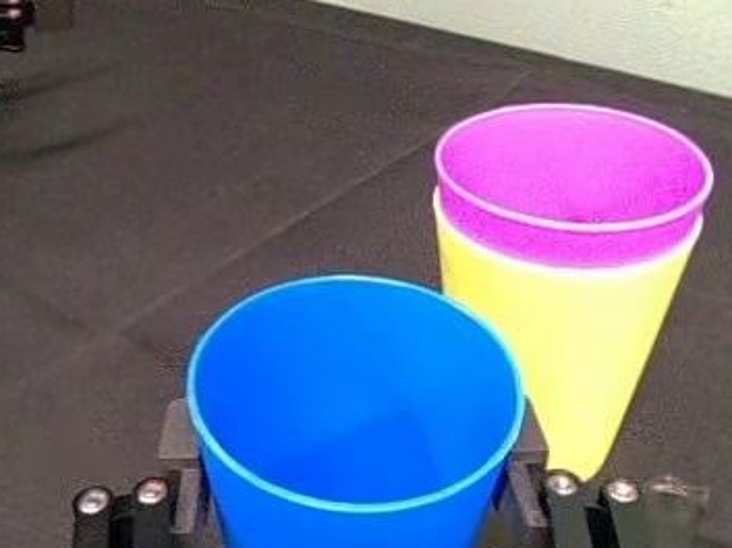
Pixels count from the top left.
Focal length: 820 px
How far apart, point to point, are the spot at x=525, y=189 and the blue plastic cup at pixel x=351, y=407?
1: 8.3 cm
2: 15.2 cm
1
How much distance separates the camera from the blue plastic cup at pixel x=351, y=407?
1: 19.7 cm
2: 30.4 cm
1
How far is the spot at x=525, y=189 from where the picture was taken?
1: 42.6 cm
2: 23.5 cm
2
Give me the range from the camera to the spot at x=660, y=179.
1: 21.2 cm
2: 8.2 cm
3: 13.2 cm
1
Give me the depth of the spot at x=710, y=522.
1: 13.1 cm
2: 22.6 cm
2
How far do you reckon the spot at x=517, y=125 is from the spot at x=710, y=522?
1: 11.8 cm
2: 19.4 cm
1
